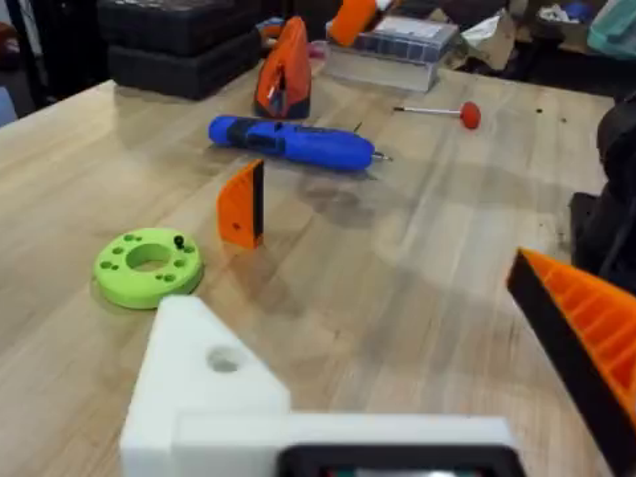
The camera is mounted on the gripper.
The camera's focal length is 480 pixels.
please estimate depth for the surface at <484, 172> 608 millimetres
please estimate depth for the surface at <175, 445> 99 millimetres
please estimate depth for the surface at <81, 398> 311 millimetres
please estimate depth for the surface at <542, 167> 628 millimetres
